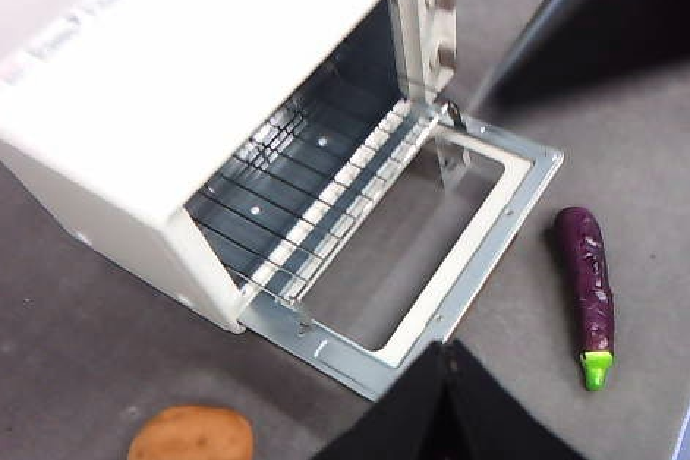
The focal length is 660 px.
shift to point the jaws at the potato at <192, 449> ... 0.189 m left, 0.257 m down.
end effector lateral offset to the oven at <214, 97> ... 0.162 m left.
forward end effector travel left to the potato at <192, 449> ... 0.304 m.
